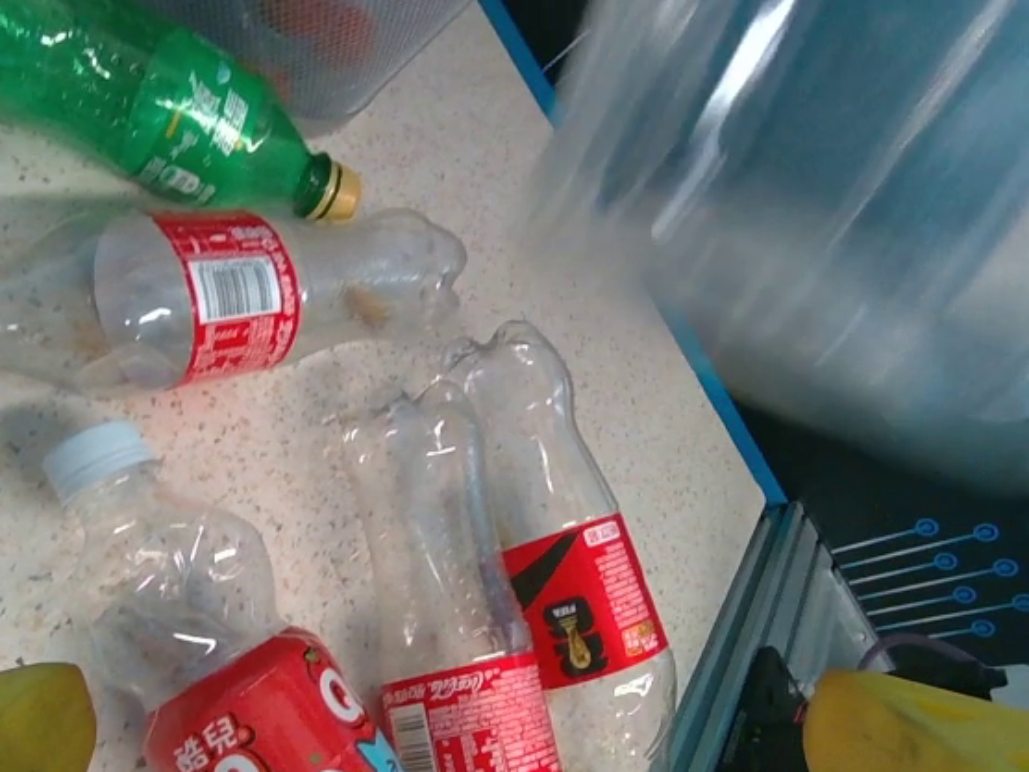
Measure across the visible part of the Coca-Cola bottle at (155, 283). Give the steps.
Actual size ≈ 5.7 cm
Opposite edges: (155, 215), (155, 389)
Apparent size = 389 - 215 = 174 px
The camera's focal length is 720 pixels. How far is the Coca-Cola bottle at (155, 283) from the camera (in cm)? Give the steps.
Distance = focal length × actual size / apparent size = 720 × 5.7 / 174 = 23.6 cm
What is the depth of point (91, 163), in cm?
29.1
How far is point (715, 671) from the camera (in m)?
0.48
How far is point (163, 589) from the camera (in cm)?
22.0
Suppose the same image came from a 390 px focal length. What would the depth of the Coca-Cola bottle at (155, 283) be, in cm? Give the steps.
Distance = focal length × actual size / apparent size = 390 × 5.7 / 174 = 12.8 cm
